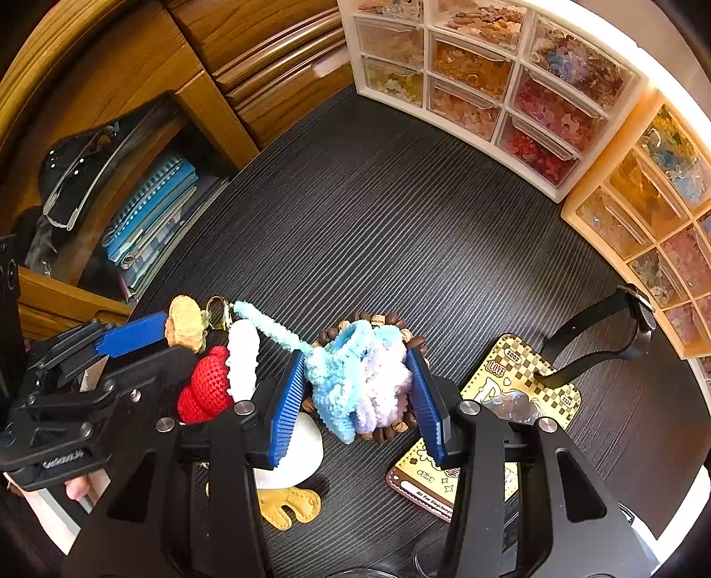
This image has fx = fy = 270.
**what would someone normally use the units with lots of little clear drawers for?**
they're for sorting and storing small bits like beads or craft supplies.

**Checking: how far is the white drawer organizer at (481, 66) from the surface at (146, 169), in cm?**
39.0

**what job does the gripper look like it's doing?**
it seems to be picking up or placing a soft, fluffy item on the table.

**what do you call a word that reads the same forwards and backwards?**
a palindrome

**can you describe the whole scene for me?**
a black gripper with blue pads is reaching over a dark, grained tabletop, with a fluffy blue and lilac item between its jaws. nearby are a red and white plush-looking thing with yellow feet and a yellow checkered item with a black strap. small drawer units full of colorful bits sit at the back, next to wooden furniture with a shelf of notebooks.

